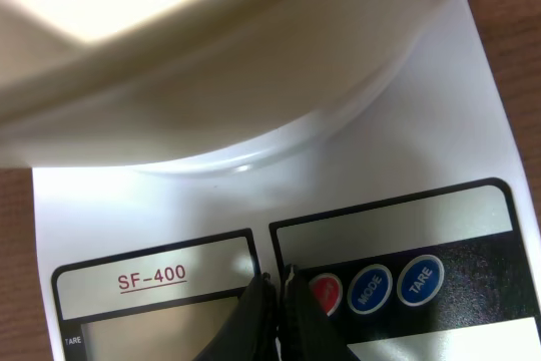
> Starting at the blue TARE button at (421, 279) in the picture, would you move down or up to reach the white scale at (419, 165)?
up
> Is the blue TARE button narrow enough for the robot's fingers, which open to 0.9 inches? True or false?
true
